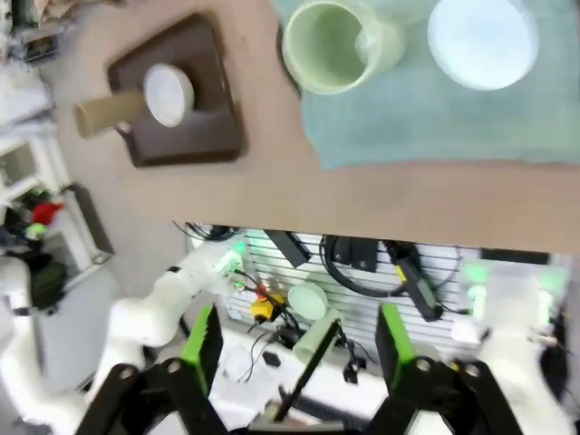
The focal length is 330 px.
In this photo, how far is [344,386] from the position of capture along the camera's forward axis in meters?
0.933

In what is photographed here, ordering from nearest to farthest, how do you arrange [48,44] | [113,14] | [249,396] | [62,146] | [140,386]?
[140,386] < [113,14] < [249,396] < [48,44] < [62,146]

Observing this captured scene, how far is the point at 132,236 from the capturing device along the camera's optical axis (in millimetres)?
3172

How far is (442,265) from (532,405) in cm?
37.3

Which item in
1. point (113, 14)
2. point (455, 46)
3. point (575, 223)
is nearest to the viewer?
point (455, 46)

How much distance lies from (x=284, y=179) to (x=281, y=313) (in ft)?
1.685

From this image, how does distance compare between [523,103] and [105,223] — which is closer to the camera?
[523,103]

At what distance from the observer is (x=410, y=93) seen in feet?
1.245

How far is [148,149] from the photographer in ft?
2.417

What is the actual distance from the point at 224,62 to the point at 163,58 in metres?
0.163

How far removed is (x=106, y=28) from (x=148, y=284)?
342.7 cm

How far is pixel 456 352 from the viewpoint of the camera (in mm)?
733

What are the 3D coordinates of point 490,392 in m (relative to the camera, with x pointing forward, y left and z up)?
(0.079, -0.061, -0.052)

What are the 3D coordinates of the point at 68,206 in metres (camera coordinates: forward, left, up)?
(3.538, 2.846, 0.243)

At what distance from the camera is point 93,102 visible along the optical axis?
0.540 meters

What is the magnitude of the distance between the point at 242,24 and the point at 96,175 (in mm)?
3240

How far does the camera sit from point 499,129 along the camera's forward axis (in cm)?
32.8

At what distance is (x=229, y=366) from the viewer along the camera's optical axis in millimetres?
1259

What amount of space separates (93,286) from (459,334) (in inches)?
176.94

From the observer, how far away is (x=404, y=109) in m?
0.391

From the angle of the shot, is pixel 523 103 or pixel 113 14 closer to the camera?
pixel 523 103

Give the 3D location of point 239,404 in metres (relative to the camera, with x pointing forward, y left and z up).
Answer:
(1.223, 0.214, -0.748)

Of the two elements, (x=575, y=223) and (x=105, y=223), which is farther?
(x=105, y=223)
